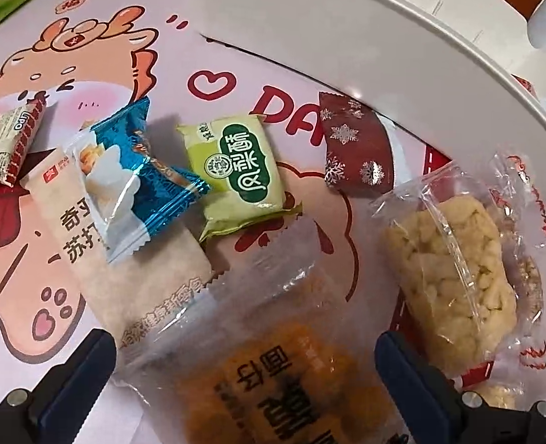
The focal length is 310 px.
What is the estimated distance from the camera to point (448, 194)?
133 millimetres

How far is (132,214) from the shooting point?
0.108 meters

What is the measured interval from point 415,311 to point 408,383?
0.064m

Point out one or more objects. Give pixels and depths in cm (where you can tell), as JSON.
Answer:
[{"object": "dark red snowflake packet", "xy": [358, 146], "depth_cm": 15.8}, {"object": "long beige cracker pack", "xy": [124, 266]}, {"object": "white bin", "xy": [344, 21], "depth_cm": 13.8}]

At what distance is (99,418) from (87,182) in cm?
11.1

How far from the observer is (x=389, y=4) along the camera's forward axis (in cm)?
11.5

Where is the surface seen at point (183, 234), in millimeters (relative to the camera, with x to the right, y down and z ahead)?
(-38, 5, 128)

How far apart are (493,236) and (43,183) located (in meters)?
0.231

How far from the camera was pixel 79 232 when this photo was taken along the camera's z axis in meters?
0.122

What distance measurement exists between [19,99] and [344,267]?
0.250 metres

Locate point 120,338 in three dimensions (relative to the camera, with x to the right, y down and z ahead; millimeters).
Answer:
(-64, 49, 112)

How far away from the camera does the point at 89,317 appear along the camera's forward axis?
0.401 feet

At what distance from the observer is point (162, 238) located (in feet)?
0.413

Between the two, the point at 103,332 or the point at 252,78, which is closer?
the point at 103,332

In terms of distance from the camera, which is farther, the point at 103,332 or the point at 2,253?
the point at 2,253

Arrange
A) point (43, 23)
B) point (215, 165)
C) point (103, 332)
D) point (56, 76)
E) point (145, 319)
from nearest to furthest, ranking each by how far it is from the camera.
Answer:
point (103, 332) < point (145, 319) < point (215, 165) < point (56, 76) < point (43, 23)

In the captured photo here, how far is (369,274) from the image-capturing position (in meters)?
0.154

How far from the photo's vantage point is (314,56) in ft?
0.564
